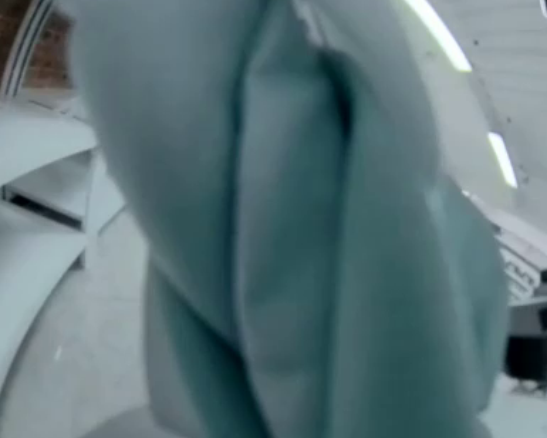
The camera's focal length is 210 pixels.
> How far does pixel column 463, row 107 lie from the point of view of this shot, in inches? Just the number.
85.7
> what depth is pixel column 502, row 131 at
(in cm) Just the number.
183.2
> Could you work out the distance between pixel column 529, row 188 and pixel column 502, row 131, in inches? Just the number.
52.0
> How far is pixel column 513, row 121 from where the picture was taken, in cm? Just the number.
153.7
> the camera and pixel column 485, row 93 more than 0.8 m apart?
Yes.
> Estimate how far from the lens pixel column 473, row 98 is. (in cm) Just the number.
170.2
